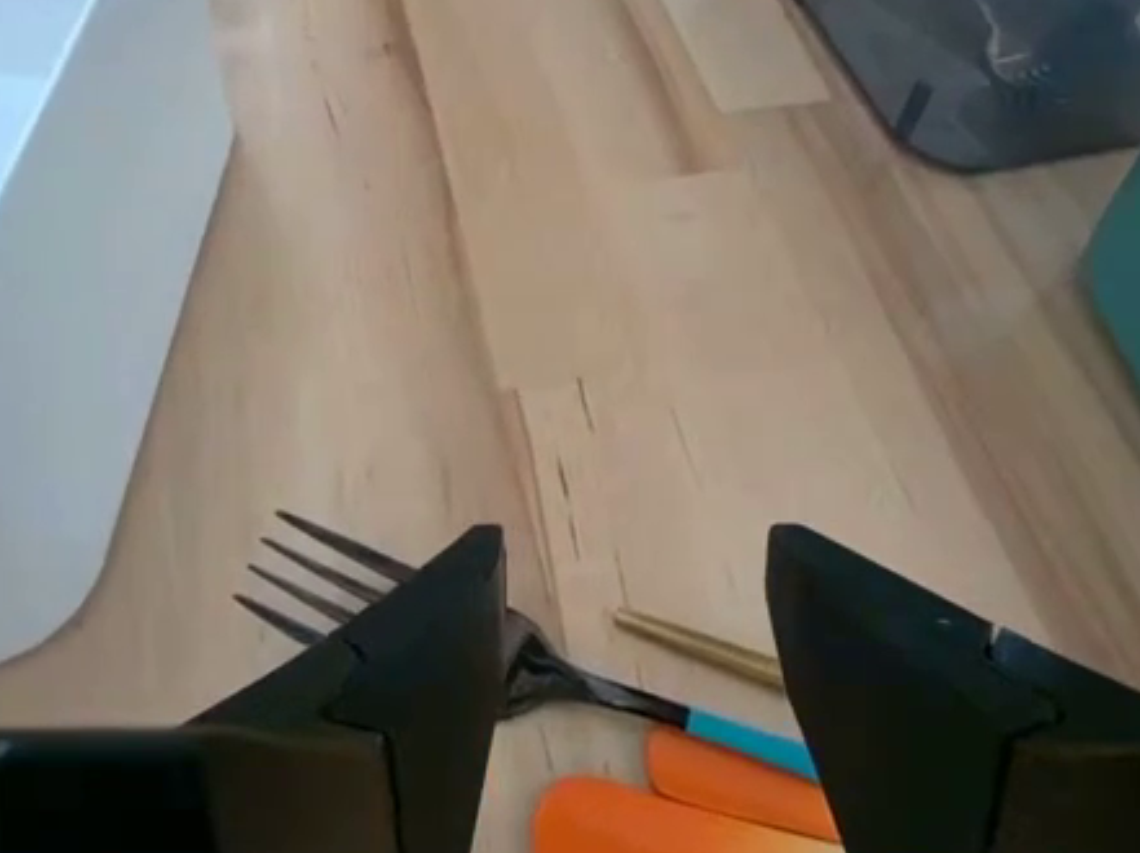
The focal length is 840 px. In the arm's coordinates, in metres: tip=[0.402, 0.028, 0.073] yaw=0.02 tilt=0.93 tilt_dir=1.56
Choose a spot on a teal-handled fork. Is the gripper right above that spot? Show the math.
Teal-handled fork: at (536, 675)
Spot straight below the gripper: (603, 702)
Offset right in the picture: about -0.015 m
Offset up in the picture: about 0.005 m
Picture right, in the arm's axes = (cos(yaw), sin(yaw)) = (cos(0.02), sin(0.02)) = (1.000, 0.020)
Picture up, in the arm's axes = (-sin(yaw), cos(yaw)) = (-0.020, 1.000)
Move = offset right * picture right + offset up * picture up = -0.015 * (1.000, 0.020) + 0.005 * (-0.020, 1.000) = (-0.015, 0.005) m
New position = tip + move = (0.402, 0.028) + (-0.015, 0.005) = (0.387, 0.033) m
Distance to move = sqrt((-0.015)^2 + 0.005^2) = 0.016 m
Lined up (within 0.02 m)? 0.016 < 0.02, so yes
